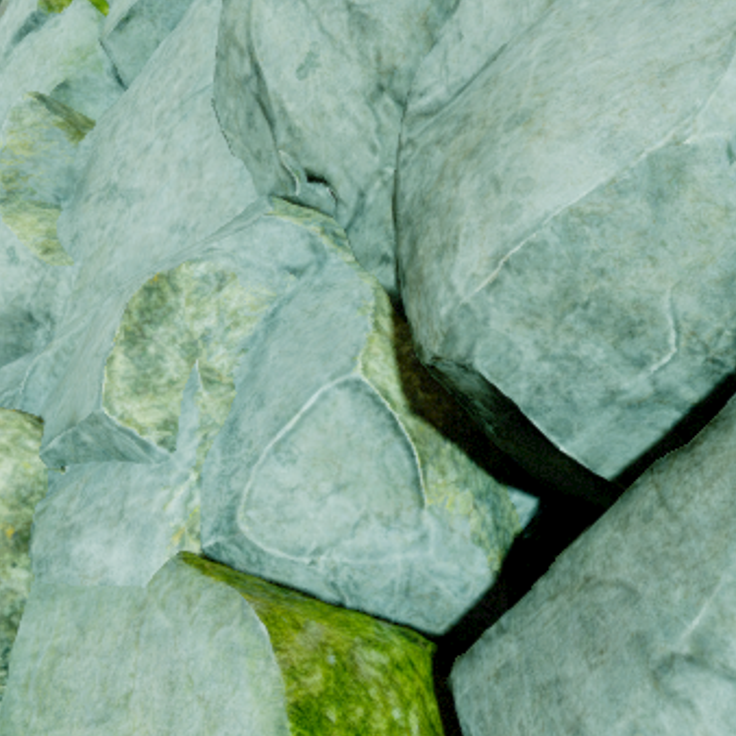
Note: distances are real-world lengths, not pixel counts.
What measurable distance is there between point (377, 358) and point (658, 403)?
135 cm

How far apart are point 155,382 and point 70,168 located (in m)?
3.66

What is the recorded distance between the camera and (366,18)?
3.88m

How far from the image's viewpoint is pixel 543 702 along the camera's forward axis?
2274mm

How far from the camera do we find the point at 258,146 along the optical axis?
15.1 feet

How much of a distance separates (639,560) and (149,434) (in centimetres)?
241

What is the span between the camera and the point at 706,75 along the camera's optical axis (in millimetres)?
1926

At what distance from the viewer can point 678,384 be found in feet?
7.62

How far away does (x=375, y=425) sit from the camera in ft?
10.7

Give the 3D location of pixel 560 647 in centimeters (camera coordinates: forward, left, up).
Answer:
(230, -63, -90)

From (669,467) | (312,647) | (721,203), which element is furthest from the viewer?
(312,647)

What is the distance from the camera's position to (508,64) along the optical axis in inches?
110

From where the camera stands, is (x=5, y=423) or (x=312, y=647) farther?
(x=5, y=423)

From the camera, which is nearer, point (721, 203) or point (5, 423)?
point (721, 203)

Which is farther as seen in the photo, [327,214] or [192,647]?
[327,214]

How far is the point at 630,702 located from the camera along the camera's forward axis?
190cm

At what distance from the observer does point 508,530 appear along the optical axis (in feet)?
11.6

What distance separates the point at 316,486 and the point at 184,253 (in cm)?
183

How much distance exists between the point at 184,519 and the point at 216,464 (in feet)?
0.98

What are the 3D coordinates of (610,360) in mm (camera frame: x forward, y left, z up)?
(2279, -802, 31)

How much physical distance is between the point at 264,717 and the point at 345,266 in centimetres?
229

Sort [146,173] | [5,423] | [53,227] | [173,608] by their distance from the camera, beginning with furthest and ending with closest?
[53,227] > [146,173] > [5,423] > [173,608]

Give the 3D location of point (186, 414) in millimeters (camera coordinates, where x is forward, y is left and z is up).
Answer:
(3654, 938, -231)
